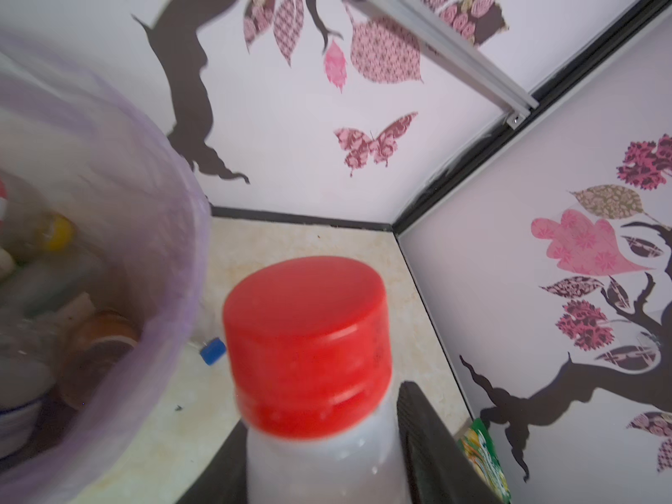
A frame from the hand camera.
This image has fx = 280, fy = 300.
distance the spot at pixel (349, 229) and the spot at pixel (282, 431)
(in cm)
67.5 cm
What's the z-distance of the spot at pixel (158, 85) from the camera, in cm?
Maybe 36.9 cm.
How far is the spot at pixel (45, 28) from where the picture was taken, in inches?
I'd say 11.3 in.
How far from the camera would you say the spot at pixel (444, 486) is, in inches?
The camera is 2.3 in from the spot at pixel (444, 486).
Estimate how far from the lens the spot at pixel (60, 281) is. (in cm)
Around 26.1 cm.
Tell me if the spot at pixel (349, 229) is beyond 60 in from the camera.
No
